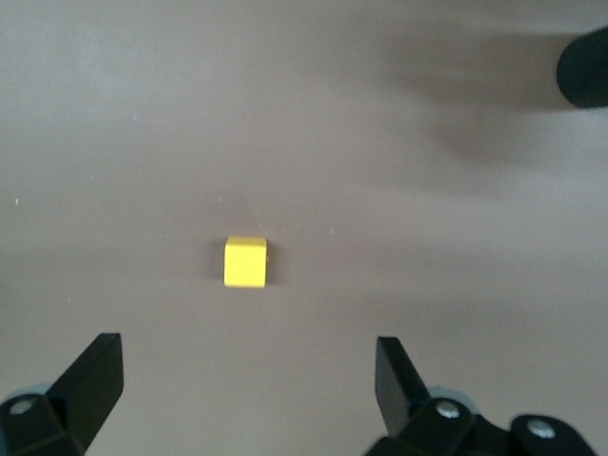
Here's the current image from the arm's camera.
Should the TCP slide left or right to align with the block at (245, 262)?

Confirmed: left.

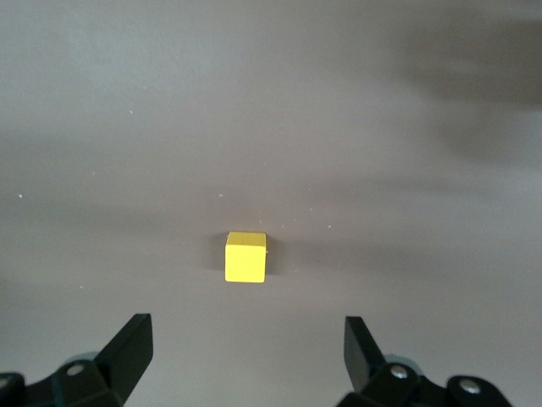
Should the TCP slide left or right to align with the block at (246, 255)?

Confirmed: left.

